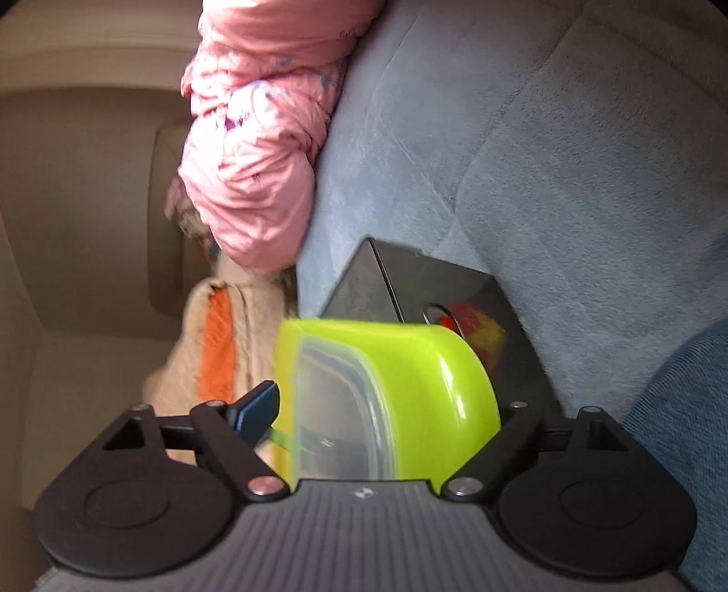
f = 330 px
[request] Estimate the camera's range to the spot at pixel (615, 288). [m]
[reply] It's about 0.177 m away.
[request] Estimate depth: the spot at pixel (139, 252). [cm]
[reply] 224.9 cm from the camera.
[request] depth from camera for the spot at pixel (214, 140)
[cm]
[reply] 69.5 cm.
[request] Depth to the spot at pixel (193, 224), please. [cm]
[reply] Close to 169.7 cm.
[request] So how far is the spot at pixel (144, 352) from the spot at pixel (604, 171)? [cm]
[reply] About 381.5 cm apart.
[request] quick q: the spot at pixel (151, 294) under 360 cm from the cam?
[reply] yep
